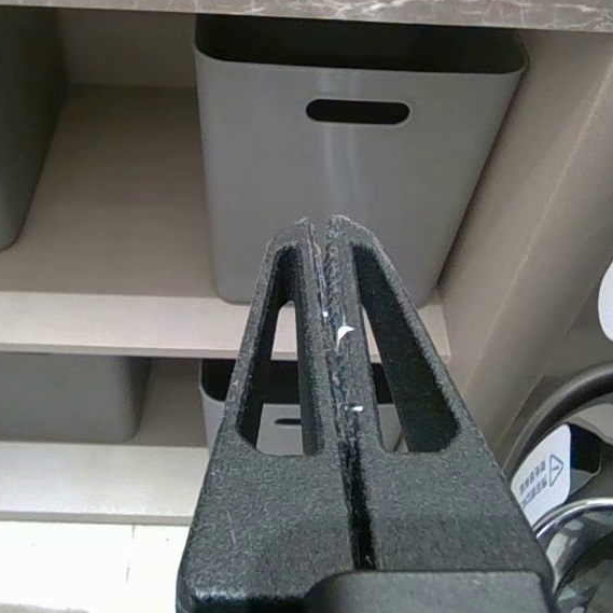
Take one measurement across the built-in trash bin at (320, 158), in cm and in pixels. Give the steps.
Physical size ≈ 23.1 cm
Endpoints: (205, 158), (485, 160)
Size in the image = √((485 − 205)² + (160 − 158)²) = 280 px
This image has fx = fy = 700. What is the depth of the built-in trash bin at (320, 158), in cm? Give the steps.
Depth = focal length × physical size / size in the image = 700 × 23.1 / 280 = 57.8 cm
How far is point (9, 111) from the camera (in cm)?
71.7
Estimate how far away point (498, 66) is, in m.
0.522
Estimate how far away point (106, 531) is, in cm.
101.8
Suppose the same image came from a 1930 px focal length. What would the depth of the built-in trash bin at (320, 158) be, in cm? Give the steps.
Depth = focal length × physical size / size in the image = 1930 × 23.1 / 280 = 159.2 cm
